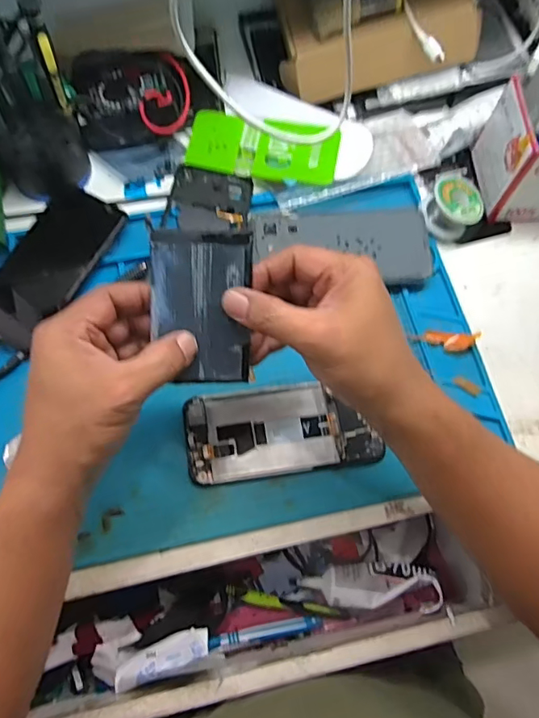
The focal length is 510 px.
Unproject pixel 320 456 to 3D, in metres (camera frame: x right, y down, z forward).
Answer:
(0.043, 0.084, 0.432)

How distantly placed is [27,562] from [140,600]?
193 mm

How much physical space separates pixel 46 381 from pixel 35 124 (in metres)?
0.317

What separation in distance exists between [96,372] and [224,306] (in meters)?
0.095

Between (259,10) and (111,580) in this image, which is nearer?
(111,580)

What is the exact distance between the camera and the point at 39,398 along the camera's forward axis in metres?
0.296

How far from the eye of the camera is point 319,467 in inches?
16.97

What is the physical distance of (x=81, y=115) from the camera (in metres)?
0.510

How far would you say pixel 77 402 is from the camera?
0.294 meters

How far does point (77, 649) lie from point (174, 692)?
0.327ft

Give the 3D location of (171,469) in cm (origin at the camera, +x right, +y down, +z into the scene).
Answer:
(-8.4, 9.5, 42.6)

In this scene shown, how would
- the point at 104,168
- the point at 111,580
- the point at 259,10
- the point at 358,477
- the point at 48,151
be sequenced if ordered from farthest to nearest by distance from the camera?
the point at 259,10
the point at 104,168
the point at 48,151
the point at 358,477
the point at 111,580

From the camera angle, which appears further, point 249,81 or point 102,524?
point 249,81

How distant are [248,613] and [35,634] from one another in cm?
22.9

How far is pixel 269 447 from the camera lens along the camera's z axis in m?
0.434

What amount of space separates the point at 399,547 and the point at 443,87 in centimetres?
48.1

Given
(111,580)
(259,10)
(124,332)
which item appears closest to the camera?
(124,332)

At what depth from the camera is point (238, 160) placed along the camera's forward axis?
21.23 inches

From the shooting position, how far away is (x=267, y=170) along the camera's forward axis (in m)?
0.534

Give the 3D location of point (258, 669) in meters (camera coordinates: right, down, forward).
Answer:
(-0.009, 0.250, 0.393)

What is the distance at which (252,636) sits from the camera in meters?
0.459

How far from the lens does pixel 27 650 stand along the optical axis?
0.302m

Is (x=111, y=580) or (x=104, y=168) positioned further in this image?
(x=104, y=168)
